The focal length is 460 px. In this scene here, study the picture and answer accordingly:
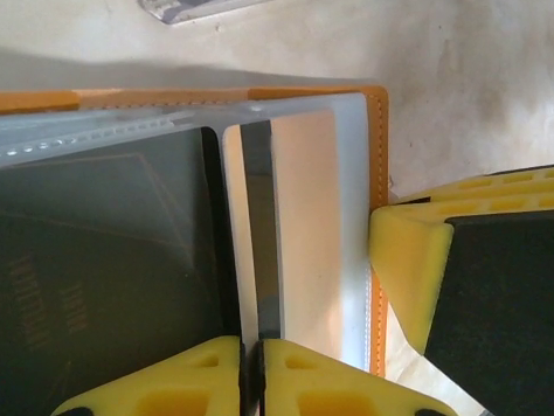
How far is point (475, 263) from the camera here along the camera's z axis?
0.345 ft

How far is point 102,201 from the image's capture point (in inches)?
3.05

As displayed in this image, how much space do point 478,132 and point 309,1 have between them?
0.352 feet

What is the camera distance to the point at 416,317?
11.7cm

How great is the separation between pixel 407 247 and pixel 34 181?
8.8 cm

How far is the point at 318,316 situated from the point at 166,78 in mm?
70

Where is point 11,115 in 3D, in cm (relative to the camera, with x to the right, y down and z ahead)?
(-4.2, -1.5, 7.0)

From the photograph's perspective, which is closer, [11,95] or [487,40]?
[11,95]

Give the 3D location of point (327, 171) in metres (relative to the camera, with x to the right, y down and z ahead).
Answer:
(0.013, -0.009, 0.118)

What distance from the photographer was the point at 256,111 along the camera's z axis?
0.097 metres

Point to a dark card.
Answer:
[261, 213]

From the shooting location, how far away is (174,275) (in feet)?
0.296

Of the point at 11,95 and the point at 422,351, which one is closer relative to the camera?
the point at 11,95

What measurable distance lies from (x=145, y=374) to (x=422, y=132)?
0.131 meters

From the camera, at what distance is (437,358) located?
4.59 inches

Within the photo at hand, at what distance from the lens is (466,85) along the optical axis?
0.603 feet

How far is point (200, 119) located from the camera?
0.089 meters

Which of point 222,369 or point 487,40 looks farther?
point 487,40
